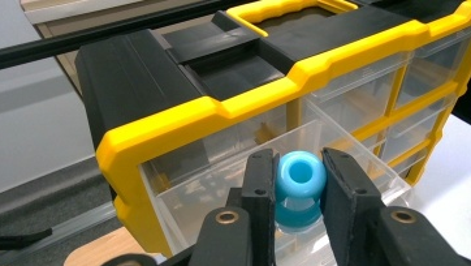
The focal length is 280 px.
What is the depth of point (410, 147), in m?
0.396
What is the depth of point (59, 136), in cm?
123.3
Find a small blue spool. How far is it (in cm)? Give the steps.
Position in the image: (301, 170)
Endpoints: (301, 151), (301, 231)
Apparent span = 231 − 151 = 80 px
Physical span ≈ 2.8 cm
Depth = focal length × physical span ÷ apparent span = 280 × 2.8 ÷ 80 = 9.8 cm
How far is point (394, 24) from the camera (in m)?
0.235
